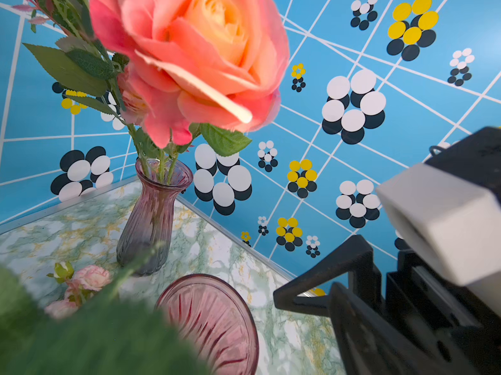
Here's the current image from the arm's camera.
The vase at pixel 146,233 appears at a camera distance of 395 mm.
In the plane perpendicular to the gripper's axis, the tool must move to align with the pink rose at pixel 204,45 by 6 mm to the left and 92 mm up.
To bring the tool in line with the pink flower at pixel 93,277, nudge it left.
Compared with the fingertips, the vase at pixel 146,233 sits off to the side by 135 mm to the left.
The gripper's remaining advance to be level with the pink rose at pixel 204,45 is 23 mm.
Ignoring sideways offset, the pink flower at pixel 93,277 is ahead of the fingertips along the tool axis by 169 mm.
